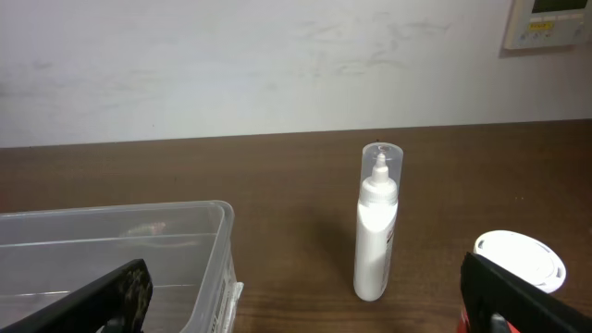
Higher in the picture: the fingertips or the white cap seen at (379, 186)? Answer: The white cap seen at (379, 186)
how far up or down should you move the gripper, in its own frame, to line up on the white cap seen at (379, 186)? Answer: 3.1 cm down
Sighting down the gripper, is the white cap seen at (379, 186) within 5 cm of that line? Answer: Nope
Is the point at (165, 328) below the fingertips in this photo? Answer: Yep
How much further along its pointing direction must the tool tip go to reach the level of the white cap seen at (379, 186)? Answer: Around 11.6 cm
